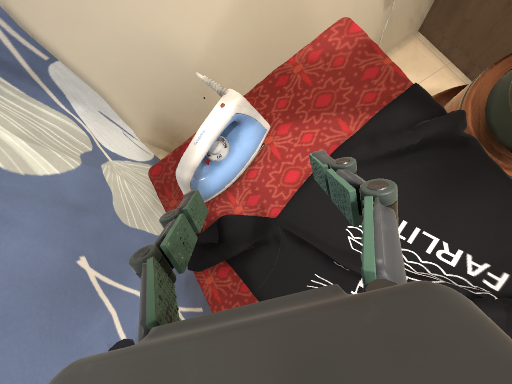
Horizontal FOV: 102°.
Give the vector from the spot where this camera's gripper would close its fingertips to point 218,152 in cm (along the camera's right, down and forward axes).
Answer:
(-7.3, -7.5, 22.9)

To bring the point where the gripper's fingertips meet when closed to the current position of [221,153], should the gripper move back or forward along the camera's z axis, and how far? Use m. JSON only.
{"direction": "forward", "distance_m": 0.231}

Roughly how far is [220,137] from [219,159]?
0.143ft

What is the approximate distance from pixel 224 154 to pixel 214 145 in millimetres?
27

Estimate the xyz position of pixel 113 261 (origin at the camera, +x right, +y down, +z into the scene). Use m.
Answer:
(-0.260, 0.127, 0.378)

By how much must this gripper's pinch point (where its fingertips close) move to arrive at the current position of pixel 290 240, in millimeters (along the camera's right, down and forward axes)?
(67, 95, 233)

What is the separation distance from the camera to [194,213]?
0.16m

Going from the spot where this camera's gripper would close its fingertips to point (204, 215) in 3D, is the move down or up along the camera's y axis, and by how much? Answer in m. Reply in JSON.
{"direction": "down", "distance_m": 0.021}

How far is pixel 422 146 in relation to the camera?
35.0 cm

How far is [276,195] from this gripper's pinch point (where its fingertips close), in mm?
259

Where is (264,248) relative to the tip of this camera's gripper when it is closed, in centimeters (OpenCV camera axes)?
(1.7, 11.4, 24.6)

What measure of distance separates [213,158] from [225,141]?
0.04 metres

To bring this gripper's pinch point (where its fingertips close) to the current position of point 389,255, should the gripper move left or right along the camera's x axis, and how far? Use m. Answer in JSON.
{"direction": "right", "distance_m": 0.047}

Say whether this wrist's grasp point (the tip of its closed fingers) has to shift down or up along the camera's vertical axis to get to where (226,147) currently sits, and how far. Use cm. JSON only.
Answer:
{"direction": "up", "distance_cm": 8.5}

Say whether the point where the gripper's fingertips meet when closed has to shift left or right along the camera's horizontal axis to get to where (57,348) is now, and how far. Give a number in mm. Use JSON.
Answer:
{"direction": "left", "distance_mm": 238}

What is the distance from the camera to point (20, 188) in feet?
1.04

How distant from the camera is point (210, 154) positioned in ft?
1.34

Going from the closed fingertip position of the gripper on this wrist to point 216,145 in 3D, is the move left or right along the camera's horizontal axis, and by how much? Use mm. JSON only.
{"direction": "left", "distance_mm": 76}

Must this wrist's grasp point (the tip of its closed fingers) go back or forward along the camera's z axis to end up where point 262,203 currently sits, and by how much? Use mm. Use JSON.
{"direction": "forward", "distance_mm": 262}

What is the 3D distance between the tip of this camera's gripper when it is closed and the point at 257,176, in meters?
0.27
